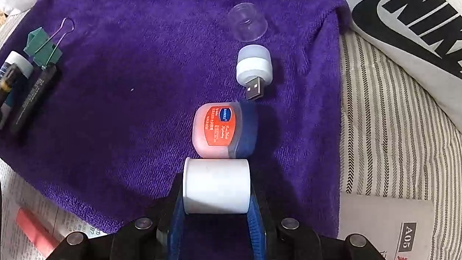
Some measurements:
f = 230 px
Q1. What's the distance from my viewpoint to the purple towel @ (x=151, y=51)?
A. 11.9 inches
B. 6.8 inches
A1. B

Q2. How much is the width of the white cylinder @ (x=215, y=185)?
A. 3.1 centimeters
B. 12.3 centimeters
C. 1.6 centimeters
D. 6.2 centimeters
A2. A

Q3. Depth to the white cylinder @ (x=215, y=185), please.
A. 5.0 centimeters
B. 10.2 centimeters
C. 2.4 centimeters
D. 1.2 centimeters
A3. B

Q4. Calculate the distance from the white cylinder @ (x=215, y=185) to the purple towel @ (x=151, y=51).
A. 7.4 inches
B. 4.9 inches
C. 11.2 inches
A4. B

